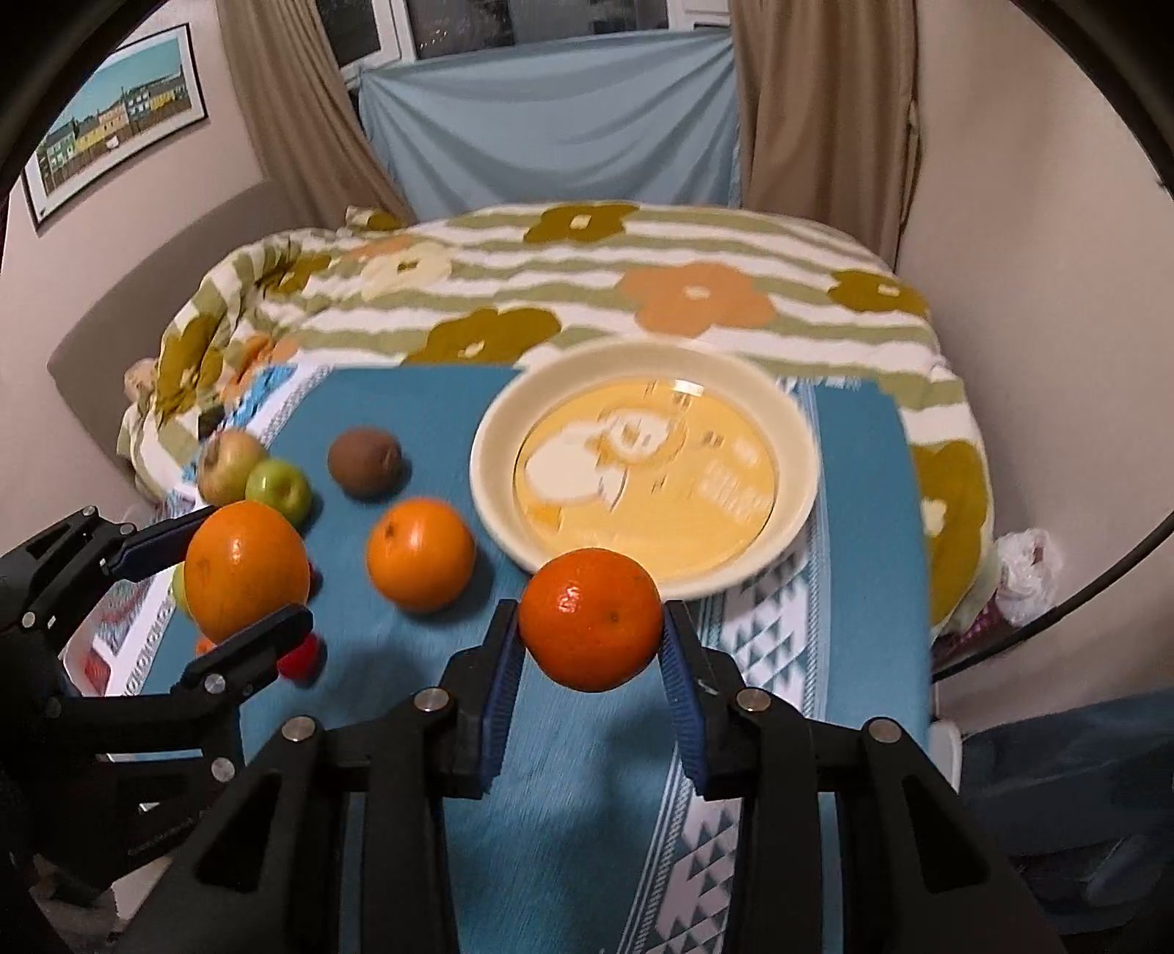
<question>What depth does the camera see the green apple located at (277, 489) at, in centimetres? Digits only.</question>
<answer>25.7</answer>
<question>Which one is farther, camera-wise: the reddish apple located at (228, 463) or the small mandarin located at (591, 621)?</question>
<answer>reddish apple</answer>
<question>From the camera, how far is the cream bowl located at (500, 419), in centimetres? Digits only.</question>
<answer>27.8</answer>
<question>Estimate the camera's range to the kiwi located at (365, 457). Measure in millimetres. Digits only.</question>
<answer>272</answer>
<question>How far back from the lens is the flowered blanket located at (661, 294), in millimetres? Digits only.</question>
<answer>744</answer>
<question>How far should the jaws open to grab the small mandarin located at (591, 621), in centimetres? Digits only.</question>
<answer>3.5</answer>
